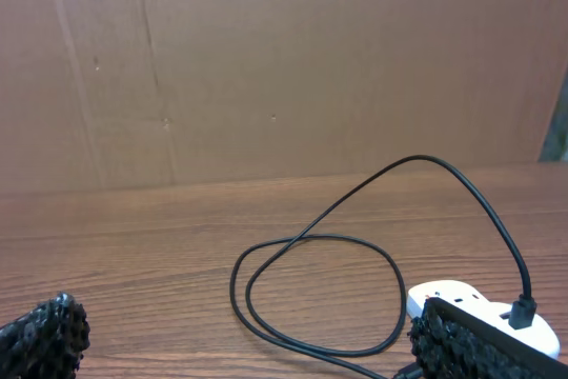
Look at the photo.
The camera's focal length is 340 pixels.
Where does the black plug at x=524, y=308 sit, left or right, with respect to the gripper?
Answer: Right.
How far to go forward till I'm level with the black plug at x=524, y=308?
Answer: Around 10.5 cm.
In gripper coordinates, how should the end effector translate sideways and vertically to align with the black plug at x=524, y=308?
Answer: Right 18.3 cm and down 10.0 cm.
